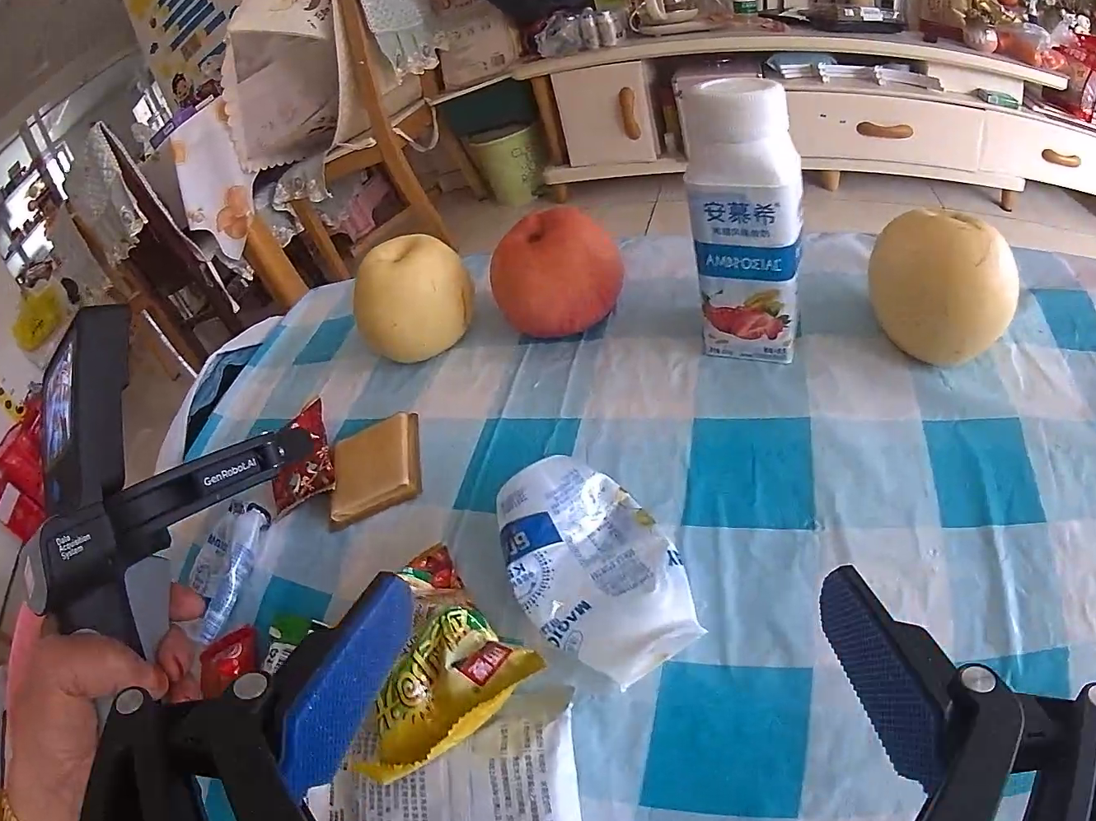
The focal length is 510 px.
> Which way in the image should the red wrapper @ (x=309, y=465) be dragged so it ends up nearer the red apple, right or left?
Right.
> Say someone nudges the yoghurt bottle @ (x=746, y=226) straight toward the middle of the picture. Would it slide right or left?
Left.
